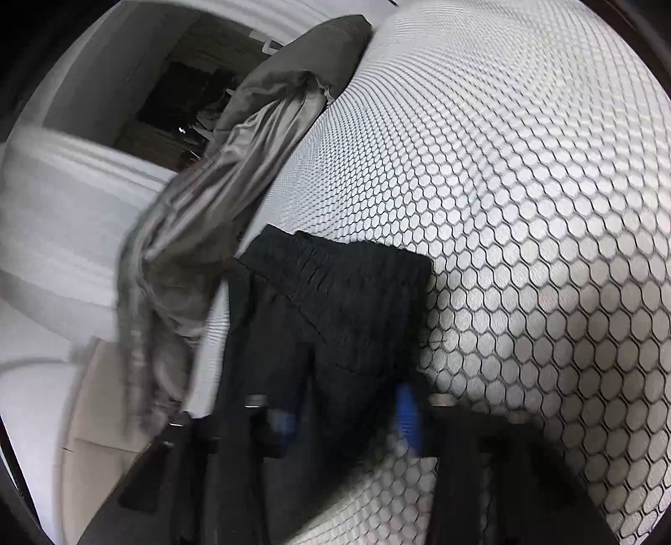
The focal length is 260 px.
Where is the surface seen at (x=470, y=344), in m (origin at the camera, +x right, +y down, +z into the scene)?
(0.064, 0.030, 0.117)

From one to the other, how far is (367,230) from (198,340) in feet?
2.38

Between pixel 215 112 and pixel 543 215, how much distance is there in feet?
13.72

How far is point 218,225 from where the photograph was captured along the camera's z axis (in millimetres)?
591

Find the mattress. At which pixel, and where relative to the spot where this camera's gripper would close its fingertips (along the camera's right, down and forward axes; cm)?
(524, 209), offset (9.5, -7.7, -2.1)

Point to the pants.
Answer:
[335, 318]

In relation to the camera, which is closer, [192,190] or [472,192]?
[472,192]

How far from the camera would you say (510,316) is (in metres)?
0.10

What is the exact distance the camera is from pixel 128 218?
134.0 cm

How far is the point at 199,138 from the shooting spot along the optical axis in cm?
291.4

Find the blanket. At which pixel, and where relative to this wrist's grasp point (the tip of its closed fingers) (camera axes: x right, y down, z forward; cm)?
(218, 201), offset (-29.8, -23.6, 41.1)

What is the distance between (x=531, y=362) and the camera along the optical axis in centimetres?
8.8

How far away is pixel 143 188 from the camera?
130.4 centimetres

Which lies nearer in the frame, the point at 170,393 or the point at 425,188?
the point at 425,188

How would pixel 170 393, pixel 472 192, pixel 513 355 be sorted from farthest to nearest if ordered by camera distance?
pixel 170 393, pixel 472 192, pixel 513 355

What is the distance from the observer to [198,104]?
263.9 cm

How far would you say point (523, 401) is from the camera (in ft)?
0.27

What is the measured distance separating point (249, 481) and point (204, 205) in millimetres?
616

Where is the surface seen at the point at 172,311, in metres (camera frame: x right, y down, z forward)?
(-0.489, 0.076, 0.619)

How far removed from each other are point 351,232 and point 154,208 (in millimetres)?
594
